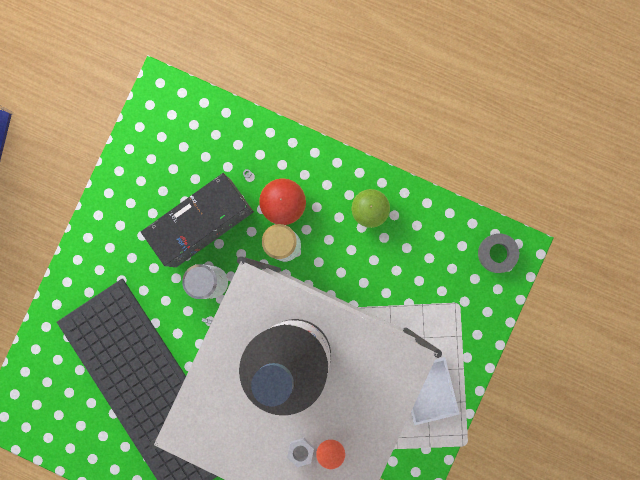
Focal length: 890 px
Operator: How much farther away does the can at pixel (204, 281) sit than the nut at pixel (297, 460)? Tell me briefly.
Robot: Depth difference is 0.41 m.
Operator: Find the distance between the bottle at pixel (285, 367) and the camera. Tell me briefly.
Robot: Around 0.66 m.
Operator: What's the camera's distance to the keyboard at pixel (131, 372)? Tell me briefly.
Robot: It's 1.46 m away.
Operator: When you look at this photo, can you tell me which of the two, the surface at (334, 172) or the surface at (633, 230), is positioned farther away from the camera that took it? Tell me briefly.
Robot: The surface at (633, 230) lies farther out.
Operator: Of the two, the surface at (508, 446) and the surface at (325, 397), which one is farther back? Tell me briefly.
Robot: the surface at (508, 446)
